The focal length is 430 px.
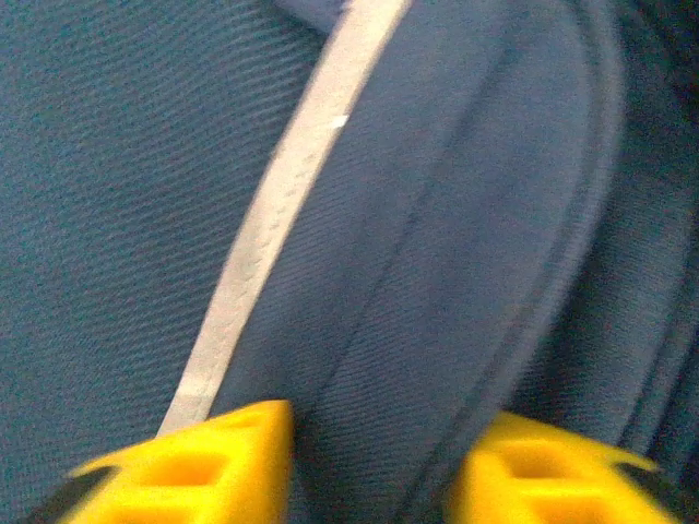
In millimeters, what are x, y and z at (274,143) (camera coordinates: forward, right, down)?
(90, -17, -25)

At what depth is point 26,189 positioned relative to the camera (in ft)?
0.329

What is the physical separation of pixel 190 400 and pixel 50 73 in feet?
0.264

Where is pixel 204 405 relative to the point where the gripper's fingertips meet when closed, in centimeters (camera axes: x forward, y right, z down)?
(0.6, -3.6, -0.2)

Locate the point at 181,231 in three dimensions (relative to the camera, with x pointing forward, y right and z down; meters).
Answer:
(0.096, -0.039, -0.007)

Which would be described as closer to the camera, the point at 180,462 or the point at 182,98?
the point at 180,462

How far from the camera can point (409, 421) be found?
7.6 centimetres

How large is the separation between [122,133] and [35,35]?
0.094 feet

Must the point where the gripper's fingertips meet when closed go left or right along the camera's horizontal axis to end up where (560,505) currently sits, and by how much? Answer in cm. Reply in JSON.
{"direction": "right", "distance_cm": 2.7}

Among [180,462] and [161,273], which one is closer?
[180,462]

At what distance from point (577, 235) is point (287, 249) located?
2.14 inches

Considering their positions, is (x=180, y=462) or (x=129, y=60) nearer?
(x=180, y=462)

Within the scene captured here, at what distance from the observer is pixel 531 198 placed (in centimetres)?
7.1

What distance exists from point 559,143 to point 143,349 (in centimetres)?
9.7

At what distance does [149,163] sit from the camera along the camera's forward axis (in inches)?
3.73

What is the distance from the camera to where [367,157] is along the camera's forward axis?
8.5 cm

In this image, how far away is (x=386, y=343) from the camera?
3.15 inches

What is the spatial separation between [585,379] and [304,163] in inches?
2.99

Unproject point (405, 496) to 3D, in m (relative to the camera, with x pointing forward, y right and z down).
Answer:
(0.076, 0.009, 0.042)

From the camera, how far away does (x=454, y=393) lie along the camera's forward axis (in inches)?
2.81

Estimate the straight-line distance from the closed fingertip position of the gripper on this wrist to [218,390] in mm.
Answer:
33

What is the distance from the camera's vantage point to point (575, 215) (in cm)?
6.7

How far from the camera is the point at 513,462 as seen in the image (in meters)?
0.071
